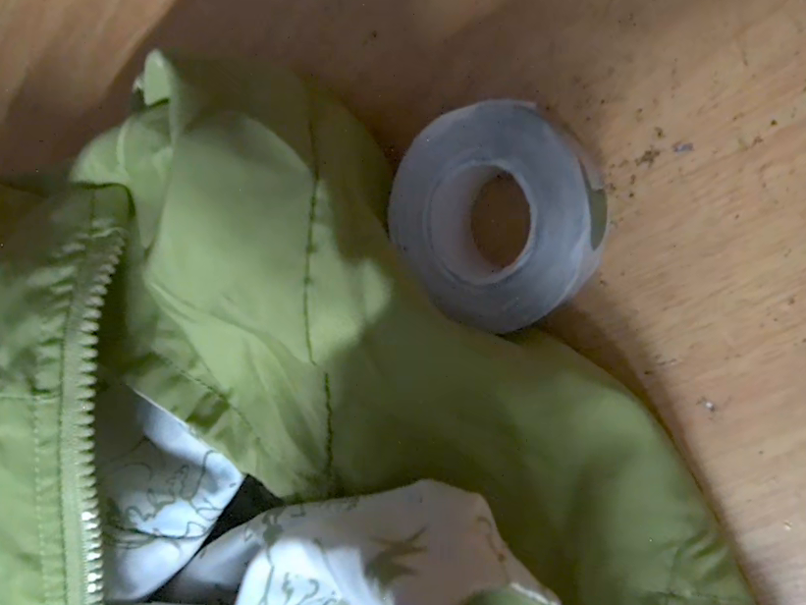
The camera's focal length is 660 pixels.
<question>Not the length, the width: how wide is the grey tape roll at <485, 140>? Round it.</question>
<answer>5 cm</answer>
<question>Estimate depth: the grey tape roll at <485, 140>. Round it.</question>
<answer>16 cm</answer>
